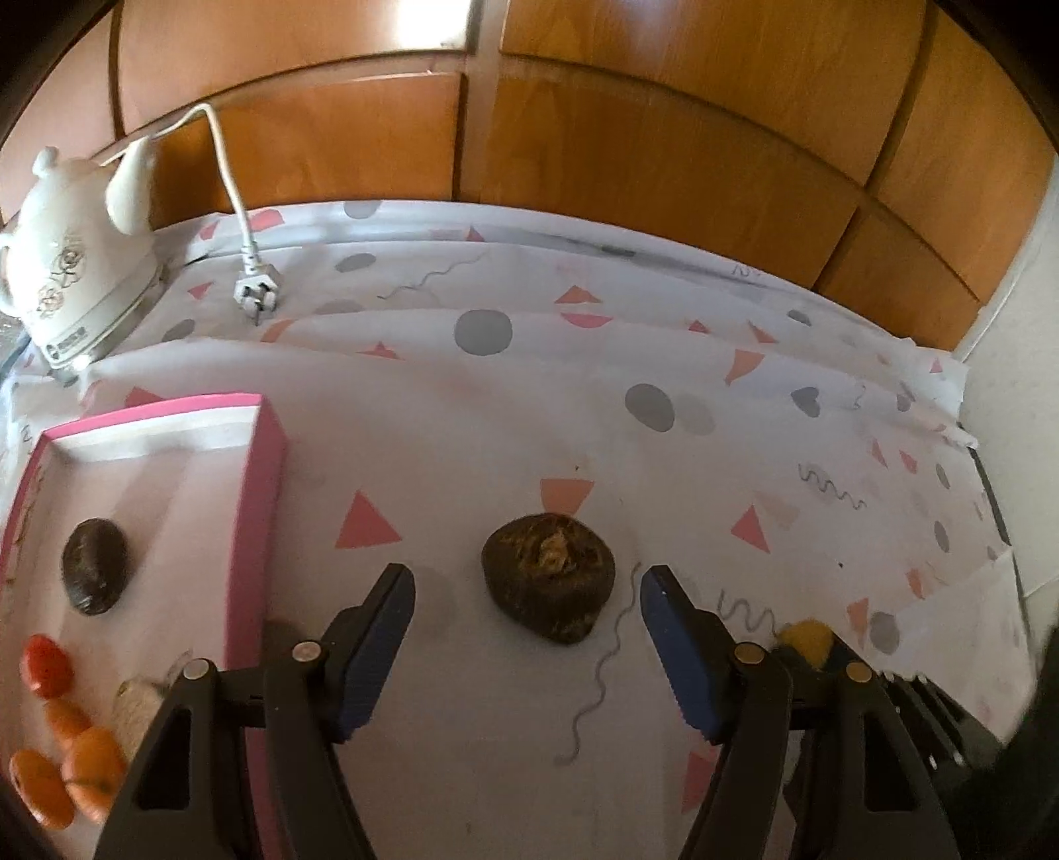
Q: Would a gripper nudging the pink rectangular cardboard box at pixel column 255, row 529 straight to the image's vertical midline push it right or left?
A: right
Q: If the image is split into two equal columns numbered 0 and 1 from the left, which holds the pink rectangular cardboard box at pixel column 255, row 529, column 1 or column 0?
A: column 0
